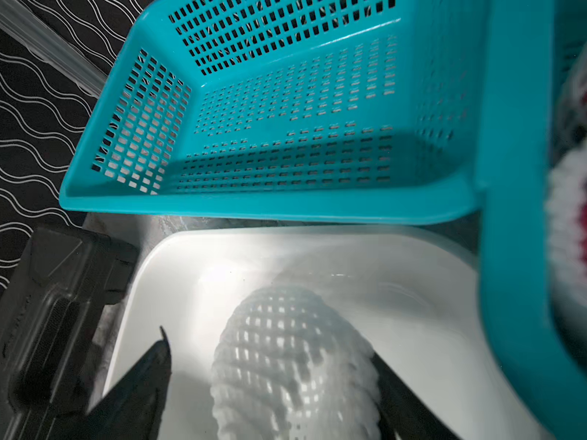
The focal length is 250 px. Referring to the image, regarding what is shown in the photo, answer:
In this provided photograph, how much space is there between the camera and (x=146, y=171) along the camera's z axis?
0.296m

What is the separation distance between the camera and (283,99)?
0.944ft

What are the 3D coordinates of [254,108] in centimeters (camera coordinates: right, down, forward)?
(-5.0, -13.0, 30.1)

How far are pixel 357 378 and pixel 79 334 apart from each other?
31.2 centimetres

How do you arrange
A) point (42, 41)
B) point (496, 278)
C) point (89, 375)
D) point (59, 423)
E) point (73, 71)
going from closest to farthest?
point (496, 278), point (59, 423), point (89, 375), point (42, 41), point (73, 71)

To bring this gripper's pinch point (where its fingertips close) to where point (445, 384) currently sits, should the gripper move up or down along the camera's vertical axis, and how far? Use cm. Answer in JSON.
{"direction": "down", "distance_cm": 4.0}

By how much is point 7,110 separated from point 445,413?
24.82 inches

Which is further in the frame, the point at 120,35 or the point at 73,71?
the point at 73,71

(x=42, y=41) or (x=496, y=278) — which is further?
(x=42, y=41)

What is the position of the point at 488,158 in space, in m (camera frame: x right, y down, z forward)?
(0.061, -0.018, 0.087)

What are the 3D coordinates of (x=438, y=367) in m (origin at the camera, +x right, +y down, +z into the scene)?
(0.085, 0.082, 0.161)

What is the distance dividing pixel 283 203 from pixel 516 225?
7.7cm

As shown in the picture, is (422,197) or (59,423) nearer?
(422,197)

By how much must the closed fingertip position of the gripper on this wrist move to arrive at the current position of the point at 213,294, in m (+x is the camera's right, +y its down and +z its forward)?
(-0.068, 0.020, 0.142)

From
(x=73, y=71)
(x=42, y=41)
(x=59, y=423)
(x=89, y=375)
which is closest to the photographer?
(x=59, y=423)

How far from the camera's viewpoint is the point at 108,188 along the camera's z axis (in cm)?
25.3

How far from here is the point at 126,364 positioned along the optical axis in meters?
0.183

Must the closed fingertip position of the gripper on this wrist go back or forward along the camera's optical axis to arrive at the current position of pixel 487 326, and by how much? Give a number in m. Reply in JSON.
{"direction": "back", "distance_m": 0.021}

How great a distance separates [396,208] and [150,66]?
0.359 meters

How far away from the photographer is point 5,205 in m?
0.337

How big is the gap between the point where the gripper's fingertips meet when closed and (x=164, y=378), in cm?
3.6

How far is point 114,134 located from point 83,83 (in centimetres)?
28.9

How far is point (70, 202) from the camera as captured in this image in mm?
204

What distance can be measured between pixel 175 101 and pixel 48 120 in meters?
0.273

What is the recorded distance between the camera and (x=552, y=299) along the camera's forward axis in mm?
73

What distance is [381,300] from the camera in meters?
0.183

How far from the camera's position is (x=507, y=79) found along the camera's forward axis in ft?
0.304
